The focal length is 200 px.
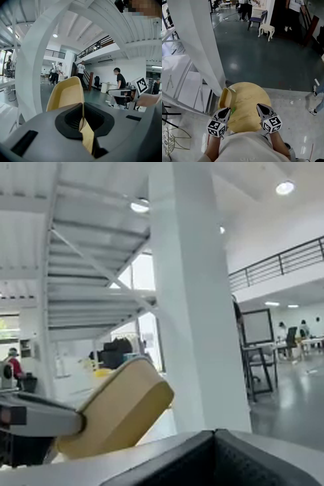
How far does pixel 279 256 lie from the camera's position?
5.67 m

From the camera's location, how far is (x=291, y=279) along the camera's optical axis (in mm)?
5398

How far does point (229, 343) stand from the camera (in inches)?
30.70

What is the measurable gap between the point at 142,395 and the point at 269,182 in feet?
25.10

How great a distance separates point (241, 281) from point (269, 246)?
1.70 metres

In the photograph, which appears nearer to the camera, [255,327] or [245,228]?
[255,327]

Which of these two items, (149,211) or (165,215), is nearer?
(165,215)

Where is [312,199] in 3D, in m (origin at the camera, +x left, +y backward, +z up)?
(-4.646, -4.723, 4.237)

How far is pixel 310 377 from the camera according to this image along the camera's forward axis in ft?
9.12

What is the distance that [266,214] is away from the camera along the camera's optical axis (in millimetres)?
6151

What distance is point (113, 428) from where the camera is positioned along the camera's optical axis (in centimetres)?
22.1

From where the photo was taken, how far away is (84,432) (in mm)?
224

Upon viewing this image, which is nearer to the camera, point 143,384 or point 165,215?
point 143,384

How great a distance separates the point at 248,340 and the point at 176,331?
2.03m

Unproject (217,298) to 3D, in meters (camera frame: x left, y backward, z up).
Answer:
(-0.219, -0.786, 0.107)

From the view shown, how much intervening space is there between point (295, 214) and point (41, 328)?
7635 mm

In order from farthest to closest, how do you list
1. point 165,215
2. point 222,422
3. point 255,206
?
point 255,206
point 165,215
point 222,422

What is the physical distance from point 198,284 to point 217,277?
118 mm

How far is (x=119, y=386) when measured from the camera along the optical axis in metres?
0.24

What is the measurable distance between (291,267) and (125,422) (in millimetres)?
7092

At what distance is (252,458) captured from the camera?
0.08 metres

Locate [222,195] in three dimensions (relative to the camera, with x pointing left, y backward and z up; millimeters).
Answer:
(-1805, -5886, 4353)

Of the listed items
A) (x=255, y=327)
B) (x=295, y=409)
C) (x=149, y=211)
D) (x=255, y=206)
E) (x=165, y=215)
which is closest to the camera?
(x=165, y=215)
